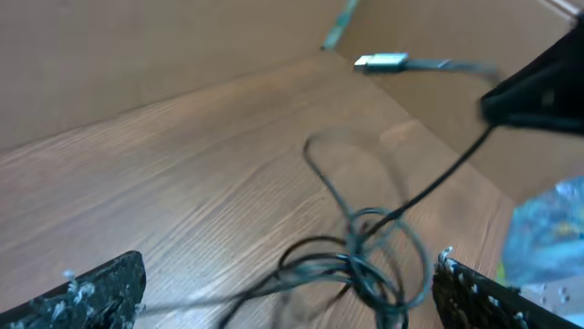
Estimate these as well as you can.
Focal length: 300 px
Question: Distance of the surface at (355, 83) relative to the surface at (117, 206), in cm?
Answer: 79.2 centimetres

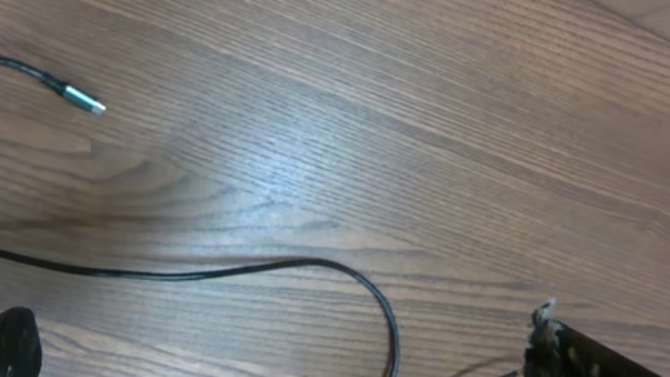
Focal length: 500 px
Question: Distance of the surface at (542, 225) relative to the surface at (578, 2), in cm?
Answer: 20.0 centimetres

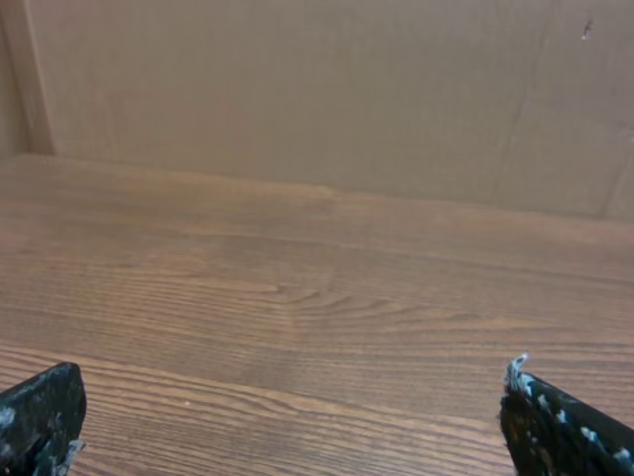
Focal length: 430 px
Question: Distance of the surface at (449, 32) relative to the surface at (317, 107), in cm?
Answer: 18.5 centimetres

